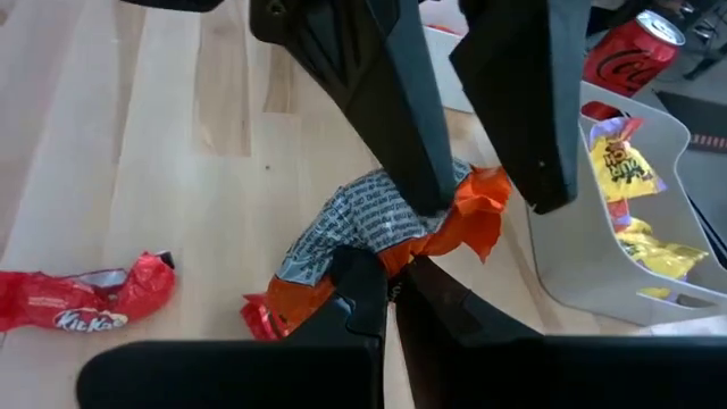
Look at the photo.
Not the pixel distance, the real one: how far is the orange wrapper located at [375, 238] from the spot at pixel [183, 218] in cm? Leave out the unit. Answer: 18.5
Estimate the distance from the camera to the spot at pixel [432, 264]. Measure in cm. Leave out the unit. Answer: 9.3
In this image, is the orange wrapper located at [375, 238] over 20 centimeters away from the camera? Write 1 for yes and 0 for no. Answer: 0
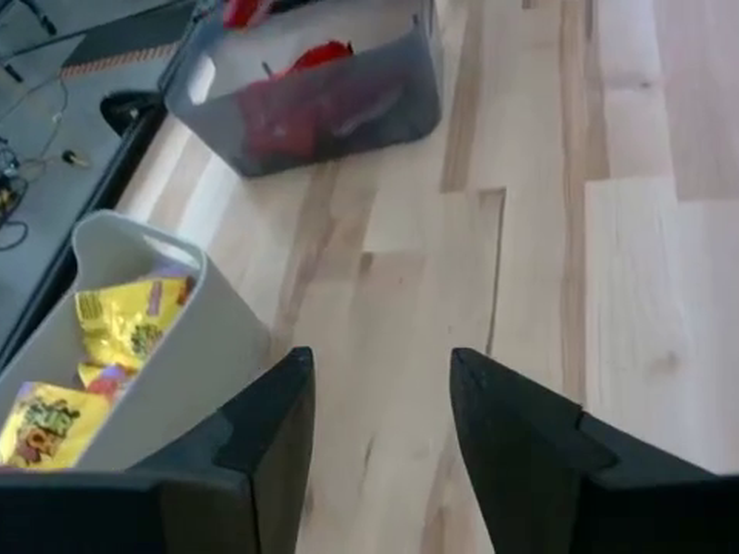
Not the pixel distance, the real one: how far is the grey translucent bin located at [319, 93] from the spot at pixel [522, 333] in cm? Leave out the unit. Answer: 20.1
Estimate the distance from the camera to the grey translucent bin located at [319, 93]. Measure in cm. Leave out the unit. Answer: 33.2
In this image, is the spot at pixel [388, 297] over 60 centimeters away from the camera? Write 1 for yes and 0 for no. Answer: 0
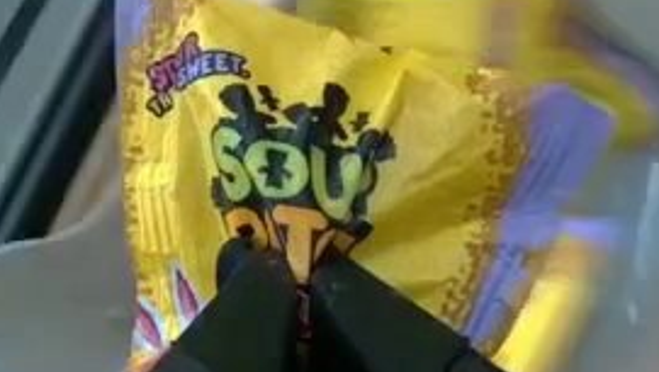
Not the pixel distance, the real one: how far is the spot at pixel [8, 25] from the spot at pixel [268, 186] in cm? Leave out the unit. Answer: 178.8
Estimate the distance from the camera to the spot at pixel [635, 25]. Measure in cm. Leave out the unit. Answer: 22.9
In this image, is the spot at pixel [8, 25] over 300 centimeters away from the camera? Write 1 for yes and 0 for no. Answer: 0
